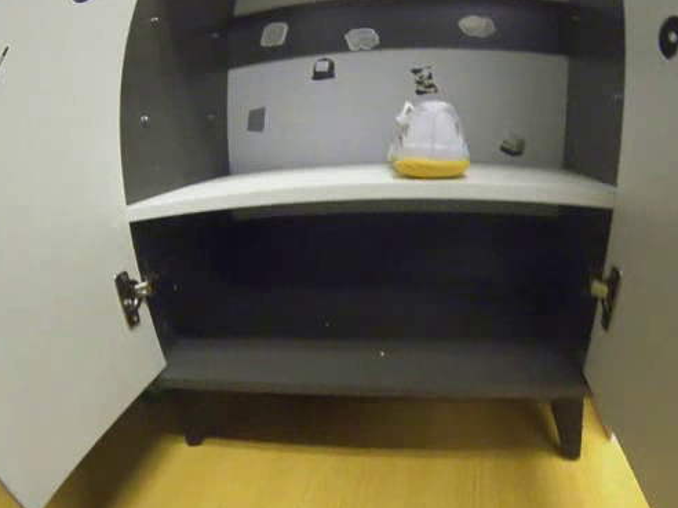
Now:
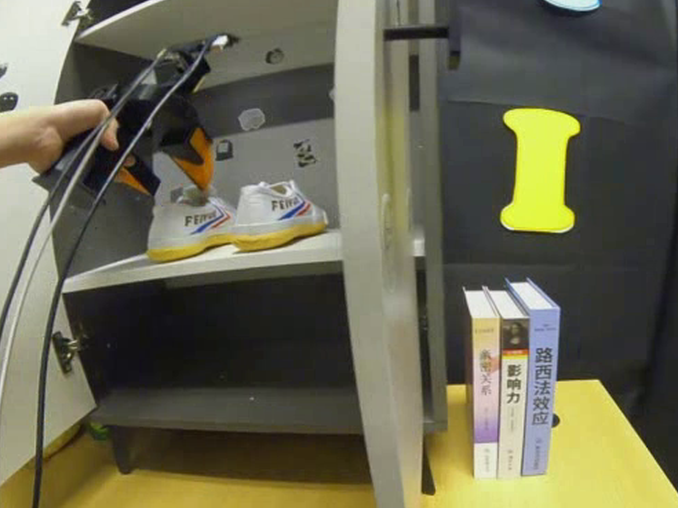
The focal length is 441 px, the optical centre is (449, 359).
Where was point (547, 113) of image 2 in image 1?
hidden
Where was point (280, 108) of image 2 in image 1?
[396, 30]
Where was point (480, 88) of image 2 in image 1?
hidden
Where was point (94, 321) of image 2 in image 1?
[160, 259]
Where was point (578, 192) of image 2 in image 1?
hidden
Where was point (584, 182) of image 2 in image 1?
out of view
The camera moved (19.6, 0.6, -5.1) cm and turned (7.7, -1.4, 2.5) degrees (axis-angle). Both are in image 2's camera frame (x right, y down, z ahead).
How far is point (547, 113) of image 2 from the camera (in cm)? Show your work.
Match in image 1: hidden, so can't triangulate
Depth: about 73.5 cm
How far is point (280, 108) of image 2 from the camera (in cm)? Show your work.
Match in image 1: (396, 30)
Lens distortion: too large to triangulate
Depth: about 56.8 cm
